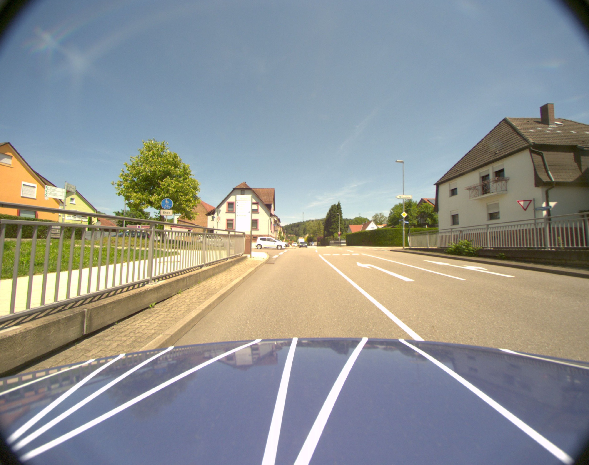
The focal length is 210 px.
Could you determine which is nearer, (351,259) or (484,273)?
(484,273)

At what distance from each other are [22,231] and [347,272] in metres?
27.3

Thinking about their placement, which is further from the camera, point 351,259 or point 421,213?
point 421,213

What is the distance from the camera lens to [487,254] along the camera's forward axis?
10506 mm

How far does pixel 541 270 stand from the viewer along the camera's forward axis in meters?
7.65

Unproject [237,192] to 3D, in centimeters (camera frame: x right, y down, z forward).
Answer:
(-962, -691, 3397)

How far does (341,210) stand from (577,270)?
202 ft

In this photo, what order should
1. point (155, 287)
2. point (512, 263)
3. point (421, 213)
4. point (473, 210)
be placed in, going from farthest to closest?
point (421, 213) → point (473, 210) → point (512, 263) → point (155, 287)

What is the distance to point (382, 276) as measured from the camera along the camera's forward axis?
25.7 feet

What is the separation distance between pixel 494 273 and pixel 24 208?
38276mm

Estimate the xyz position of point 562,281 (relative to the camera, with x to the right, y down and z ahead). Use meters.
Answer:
(8.38, 1.45, 6.50)

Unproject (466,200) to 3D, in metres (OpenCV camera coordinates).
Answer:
(15.31, -3.12, 18.57)

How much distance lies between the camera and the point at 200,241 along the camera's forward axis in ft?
21.0

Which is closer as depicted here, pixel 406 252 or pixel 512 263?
pixel 512 263

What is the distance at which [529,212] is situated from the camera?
44.8ft

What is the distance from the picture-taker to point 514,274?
7.65m

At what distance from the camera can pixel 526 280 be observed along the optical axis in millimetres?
6677

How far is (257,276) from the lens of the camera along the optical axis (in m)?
8.51

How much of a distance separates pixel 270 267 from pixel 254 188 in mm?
29999

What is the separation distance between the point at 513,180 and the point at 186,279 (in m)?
21.1

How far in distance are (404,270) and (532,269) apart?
4.38 metres

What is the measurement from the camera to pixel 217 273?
7.32m

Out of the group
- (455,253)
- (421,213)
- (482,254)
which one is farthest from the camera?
(421,213)
